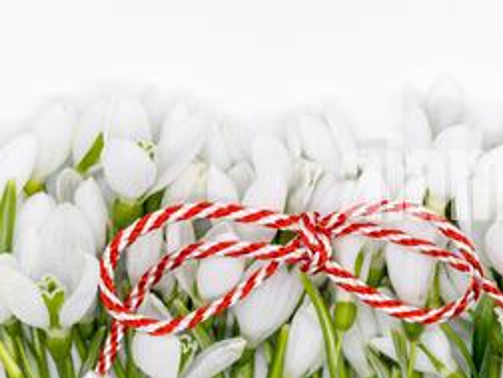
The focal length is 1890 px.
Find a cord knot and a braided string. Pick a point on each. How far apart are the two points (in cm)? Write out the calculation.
Cord knot: at (310, 243), depth ≈ 30.4 cm
Braided string: at (280, 257), depth ≈ 30.4 cm
Gap in the image plane ≈ 0.5 cm
Depth gap = 30.4 − 30.4 = 0.0 cm
Total distance = √(gap in the image plane² + depth gap²) = √(0.5² + 0.0²) = 0.5 cm
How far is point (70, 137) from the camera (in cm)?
32.0
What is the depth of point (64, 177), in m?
0.315
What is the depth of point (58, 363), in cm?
30.8
